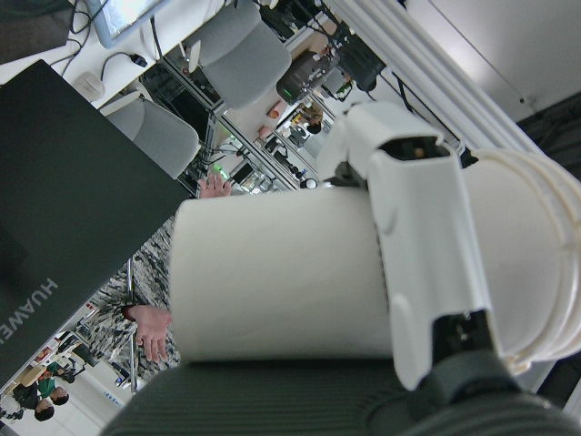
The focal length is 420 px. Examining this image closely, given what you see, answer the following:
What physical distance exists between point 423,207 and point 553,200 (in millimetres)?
52

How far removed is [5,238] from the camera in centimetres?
57.4

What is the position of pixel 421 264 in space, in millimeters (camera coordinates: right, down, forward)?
(28, 10, 89)

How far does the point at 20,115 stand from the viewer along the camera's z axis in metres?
0.594

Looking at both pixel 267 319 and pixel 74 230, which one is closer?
pixel 267 319

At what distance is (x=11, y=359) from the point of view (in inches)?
22.36

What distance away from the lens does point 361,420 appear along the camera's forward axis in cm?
10.1

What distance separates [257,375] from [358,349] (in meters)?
0.029

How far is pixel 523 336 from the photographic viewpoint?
4.58 inches

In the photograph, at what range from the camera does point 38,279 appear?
574 mm

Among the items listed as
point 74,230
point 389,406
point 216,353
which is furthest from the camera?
point 74,230

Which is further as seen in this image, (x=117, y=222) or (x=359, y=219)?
(x=117, y=222)

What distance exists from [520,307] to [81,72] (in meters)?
1.023

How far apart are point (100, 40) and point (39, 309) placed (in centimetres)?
58.4

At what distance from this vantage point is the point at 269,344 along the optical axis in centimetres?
11.4

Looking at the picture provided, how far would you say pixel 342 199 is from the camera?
0.409 ft

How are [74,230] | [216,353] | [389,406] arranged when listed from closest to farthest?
[389,406] → [216,353] → [74,230]

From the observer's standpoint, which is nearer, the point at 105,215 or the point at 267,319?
the point at 267,319

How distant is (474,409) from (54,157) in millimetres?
640

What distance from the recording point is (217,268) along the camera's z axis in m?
0.116

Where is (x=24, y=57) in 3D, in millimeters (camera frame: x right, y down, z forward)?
(-432, -260, 685)

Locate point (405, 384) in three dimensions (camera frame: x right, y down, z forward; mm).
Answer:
(25, 36, 92)

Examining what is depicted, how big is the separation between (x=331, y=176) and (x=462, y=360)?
6.7cm
